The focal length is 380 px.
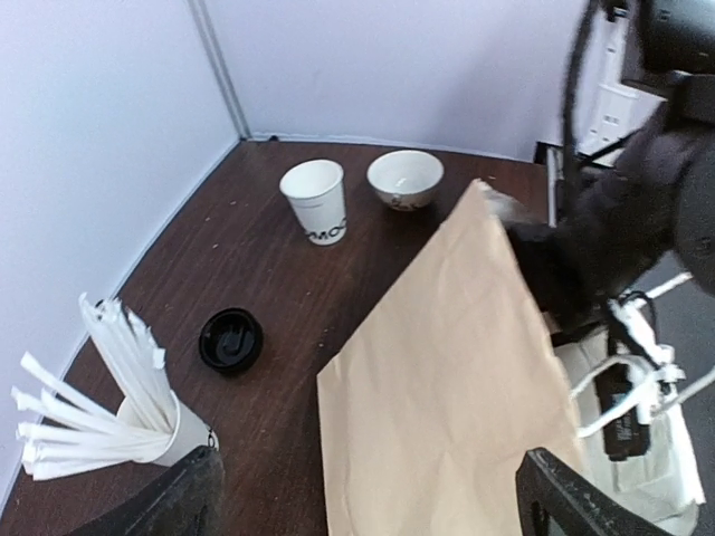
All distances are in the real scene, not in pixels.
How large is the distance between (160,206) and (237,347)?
428 millimetres

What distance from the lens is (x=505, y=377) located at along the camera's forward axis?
0.556 ft

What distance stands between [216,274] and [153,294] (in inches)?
4.96

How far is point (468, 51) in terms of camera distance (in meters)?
0.59

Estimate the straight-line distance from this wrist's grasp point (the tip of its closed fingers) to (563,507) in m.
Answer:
0.05

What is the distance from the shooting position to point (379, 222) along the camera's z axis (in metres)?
0.60

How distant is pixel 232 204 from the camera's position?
690 mm

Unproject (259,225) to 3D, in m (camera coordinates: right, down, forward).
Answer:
(-0.190, -0.096, 0.640)

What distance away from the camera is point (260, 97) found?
2.635ft

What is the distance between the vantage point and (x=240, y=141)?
885mm

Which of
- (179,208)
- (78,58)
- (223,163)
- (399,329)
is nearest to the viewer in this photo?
(399,329)

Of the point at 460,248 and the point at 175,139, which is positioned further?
the point at 175,139

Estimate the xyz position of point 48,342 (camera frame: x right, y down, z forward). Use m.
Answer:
(-0.558, 0.110, 0.488)

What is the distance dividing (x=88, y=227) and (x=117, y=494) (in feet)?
1.48

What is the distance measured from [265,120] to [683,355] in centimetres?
96.6

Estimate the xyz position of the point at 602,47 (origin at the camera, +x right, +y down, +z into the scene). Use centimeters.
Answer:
(26.0, -25.7, 30.5)

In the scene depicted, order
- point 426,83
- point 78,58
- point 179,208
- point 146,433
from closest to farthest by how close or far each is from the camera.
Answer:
1. point 146,433
2. point 78,58
3. point 426,83
4. point 179,208

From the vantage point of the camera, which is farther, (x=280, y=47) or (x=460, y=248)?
(x=280, y=47)

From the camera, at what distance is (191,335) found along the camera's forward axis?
0.51 metres

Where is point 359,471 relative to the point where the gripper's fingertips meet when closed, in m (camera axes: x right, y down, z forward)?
(-0.008, 0.097, 0.173)

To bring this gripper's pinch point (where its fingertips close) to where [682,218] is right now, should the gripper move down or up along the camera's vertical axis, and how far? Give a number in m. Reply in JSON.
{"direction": "up", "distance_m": 0.072}

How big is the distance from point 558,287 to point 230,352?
0.41m

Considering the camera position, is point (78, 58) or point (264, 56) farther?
point (264, 56)

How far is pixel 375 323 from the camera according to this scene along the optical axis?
0.30m

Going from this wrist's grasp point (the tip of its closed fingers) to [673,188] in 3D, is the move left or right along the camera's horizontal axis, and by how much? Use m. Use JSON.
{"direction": "right", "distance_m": 0.093}

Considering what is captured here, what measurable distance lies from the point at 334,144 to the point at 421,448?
0.69 m

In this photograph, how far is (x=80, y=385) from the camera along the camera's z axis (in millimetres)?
479
